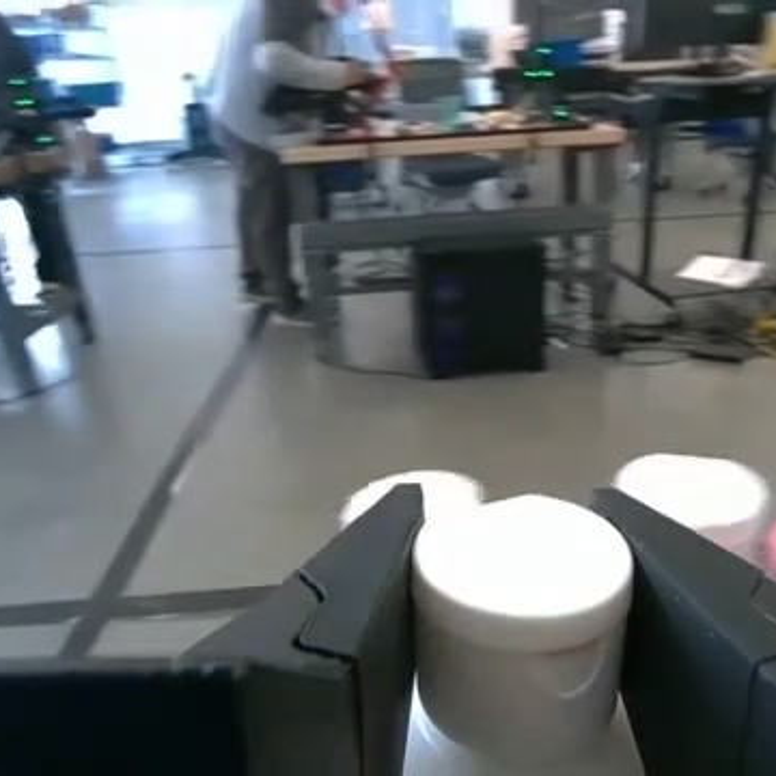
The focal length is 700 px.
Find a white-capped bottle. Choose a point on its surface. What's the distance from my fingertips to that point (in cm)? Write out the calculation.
Where the fingertips would meet: at (508, 516), depth ≈ 11.0 cm
White-capped bottle: at (522, 580), depth ≈ 8.1 cm
Ahead = object depth - fingertip depth = 8.1 - 11.0 = -2.9 cm
Right of the fingertips ≈ -0.1 cm
Down from the fingertips ≈ 0.3 cm
Distance = √(ahead² + right² + down²) = √((-2.9)² + (-0.1)² + 0.3²) = 2.9 cm
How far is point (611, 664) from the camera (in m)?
0.08
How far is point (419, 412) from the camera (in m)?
2.37
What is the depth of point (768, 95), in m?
2.64
